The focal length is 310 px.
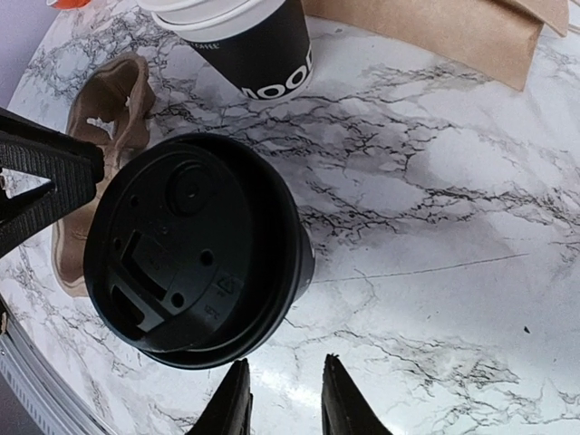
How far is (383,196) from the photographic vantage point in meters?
0.197

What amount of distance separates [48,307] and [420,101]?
419 mm

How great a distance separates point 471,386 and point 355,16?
288 mm

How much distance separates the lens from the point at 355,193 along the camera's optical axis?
203 mm

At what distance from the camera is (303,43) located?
0.182 meters

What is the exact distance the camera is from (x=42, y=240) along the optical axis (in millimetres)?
297

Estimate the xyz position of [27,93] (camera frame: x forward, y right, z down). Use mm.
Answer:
(389, -443, -211)

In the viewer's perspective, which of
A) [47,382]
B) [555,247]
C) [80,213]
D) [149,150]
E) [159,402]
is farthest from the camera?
[47,382]

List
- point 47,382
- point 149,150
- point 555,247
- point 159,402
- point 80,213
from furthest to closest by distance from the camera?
point 47,382, point 80,213, point 159,402, point 555,247, point 149,150

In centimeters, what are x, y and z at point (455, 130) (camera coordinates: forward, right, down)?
(19.0, 12.0, -5.8)

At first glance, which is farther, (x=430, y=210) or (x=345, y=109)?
(x=345, y=109)

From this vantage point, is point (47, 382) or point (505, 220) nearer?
point (505, 220)

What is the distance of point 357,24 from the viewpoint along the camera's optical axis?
0.222 metres

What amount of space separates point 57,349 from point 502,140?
0.461 m

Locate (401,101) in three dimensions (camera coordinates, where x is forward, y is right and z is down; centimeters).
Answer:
(20.4, 8.5, -8.1)

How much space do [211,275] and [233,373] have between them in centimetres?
3.0

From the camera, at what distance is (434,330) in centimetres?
17.3

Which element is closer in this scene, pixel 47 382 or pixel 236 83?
pixel 236 83

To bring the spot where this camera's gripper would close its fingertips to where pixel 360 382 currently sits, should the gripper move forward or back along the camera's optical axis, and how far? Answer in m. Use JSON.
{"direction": "forward", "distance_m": 0.086}

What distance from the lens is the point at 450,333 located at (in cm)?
16.9

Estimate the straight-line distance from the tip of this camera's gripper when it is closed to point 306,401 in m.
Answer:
0.120

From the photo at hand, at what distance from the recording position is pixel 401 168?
0.646 feet

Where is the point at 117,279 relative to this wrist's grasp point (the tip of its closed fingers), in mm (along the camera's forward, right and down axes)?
(7, -61, -28)

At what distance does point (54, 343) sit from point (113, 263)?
284 mm

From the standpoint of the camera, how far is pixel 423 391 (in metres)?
0.166

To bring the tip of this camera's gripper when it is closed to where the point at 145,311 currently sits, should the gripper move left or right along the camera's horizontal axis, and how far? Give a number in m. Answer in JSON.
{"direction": "left", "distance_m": 0.047}

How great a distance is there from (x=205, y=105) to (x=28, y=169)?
190 millimetres
